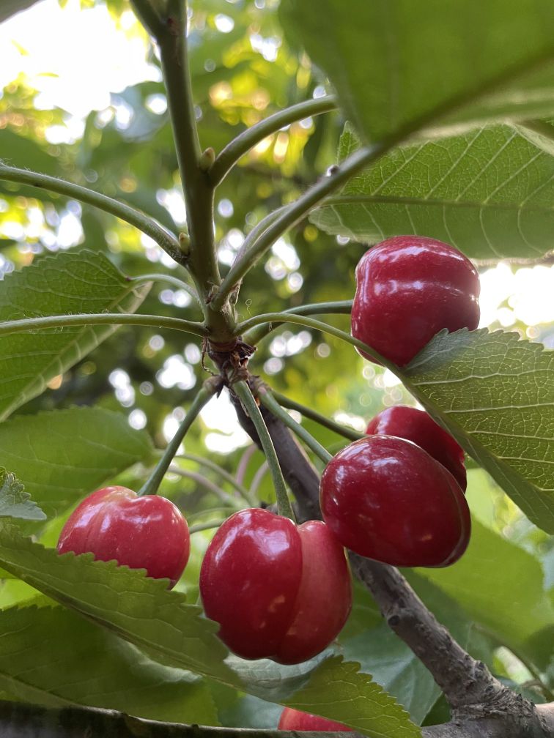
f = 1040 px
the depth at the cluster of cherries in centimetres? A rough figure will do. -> About 17 cm
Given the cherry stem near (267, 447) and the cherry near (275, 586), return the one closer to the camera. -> The cherry
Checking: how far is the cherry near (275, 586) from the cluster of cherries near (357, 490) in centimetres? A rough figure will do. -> About 2 cm
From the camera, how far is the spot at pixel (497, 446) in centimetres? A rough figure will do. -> About 16 cm
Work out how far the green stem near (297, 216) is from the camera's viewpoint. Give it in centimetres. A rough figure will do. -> About 16 cm
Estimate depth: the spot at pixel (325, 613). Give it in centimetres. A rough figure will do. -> About 17 cm
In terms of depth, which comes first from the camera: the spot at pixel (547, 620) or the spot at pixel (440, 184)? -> The spot at pixel (440, 184)
